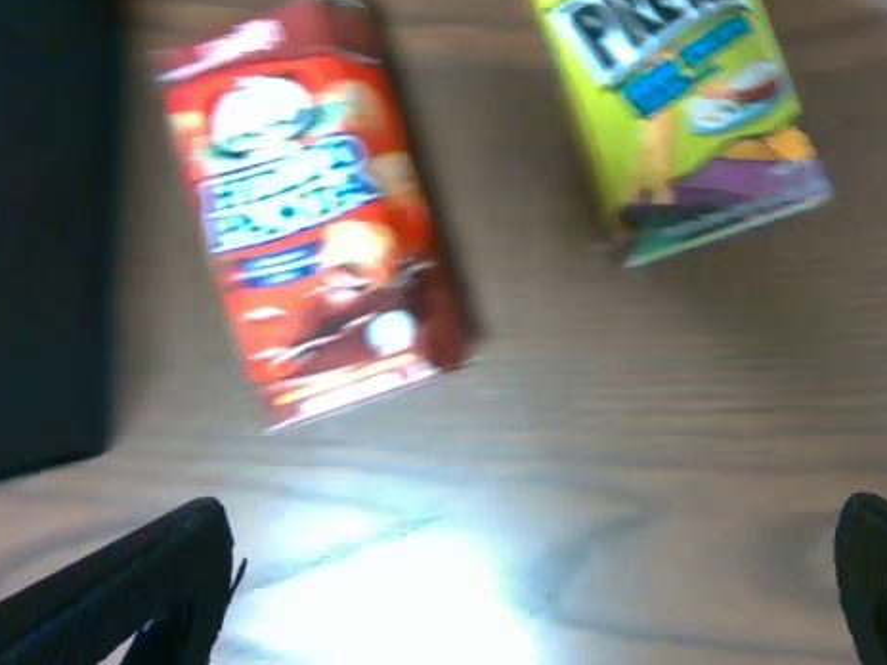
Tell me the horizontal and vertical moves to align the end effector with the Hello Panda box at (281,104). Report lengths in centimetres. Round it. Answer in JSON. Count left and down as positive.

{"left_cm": 8, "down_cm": -5}

